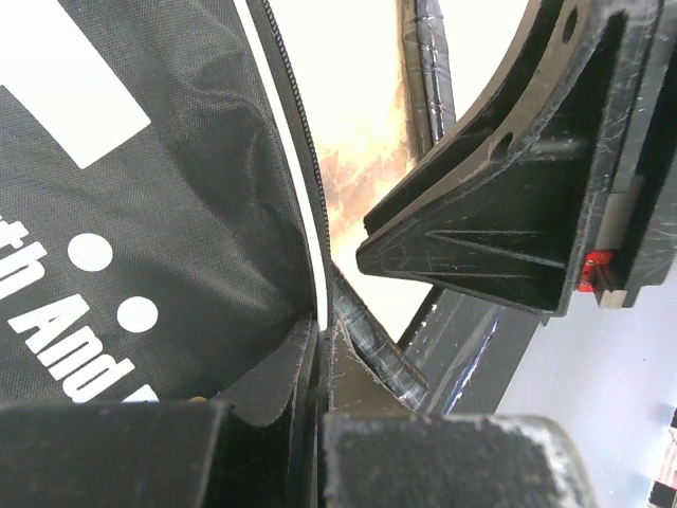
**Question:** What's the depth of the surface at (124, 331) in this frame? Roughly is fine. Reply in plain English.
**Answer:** Looks like 15 centimeters.

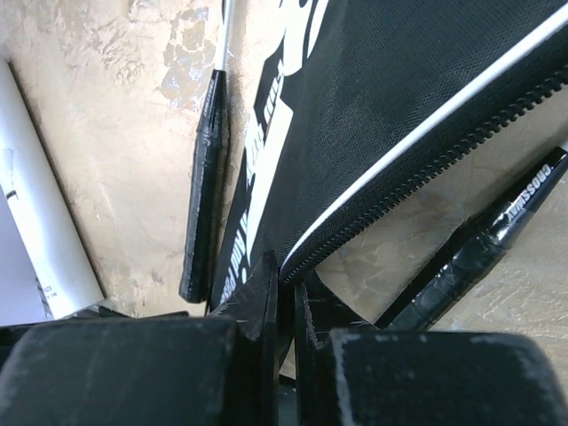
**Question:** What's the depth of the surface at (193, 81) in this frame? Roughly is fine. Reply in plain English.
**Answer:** Looks like 29 centimeters.

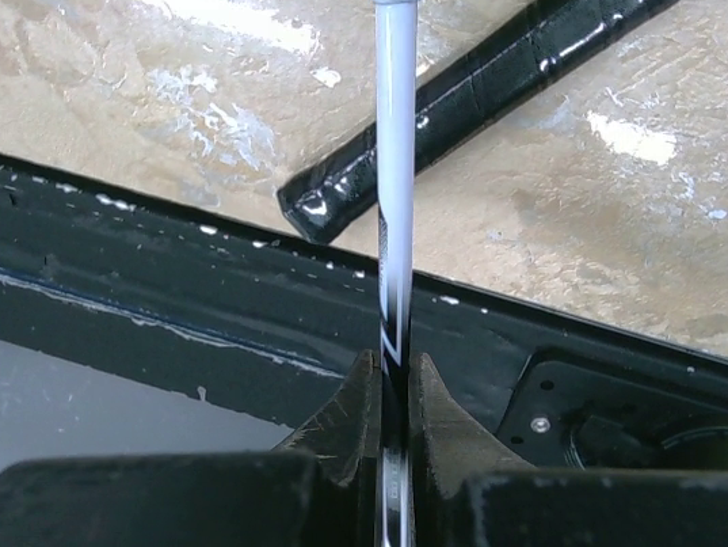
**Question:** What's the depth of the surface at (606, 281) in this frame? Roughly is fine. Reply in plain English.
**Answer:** Looks like 22 centimeters.

